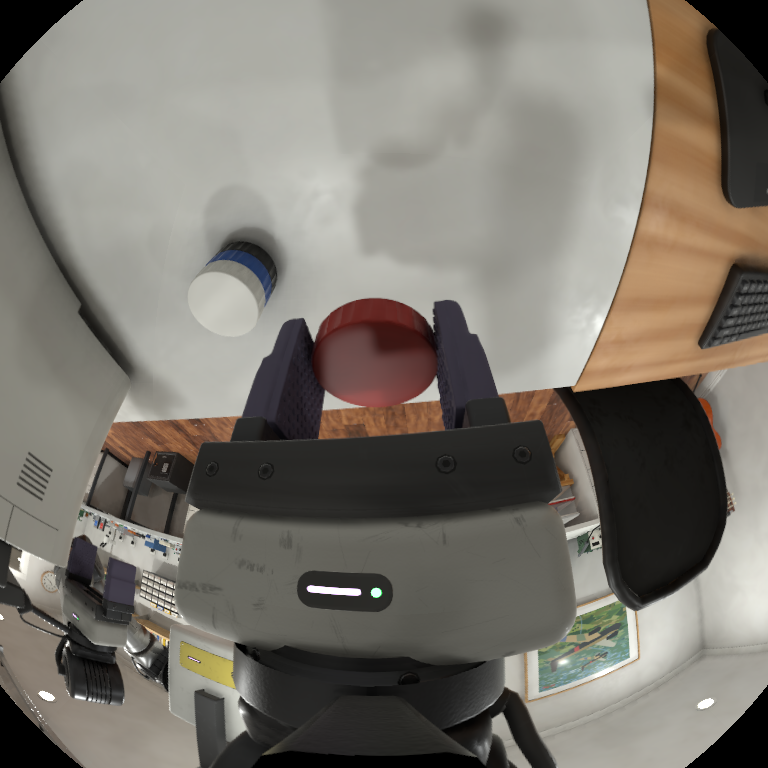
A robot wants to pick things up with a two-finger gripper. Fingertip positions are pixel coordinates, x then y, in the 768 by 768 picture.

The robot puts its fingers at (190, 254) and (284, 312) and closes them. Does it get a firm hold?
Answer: Yes

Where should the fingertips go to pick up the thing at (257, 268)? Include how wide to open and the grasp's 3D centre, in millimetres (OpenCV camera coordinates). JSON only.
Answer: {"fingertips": [[199, 254], [277, 309]], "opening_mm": 74, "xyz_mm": [-105, -74, 185]}

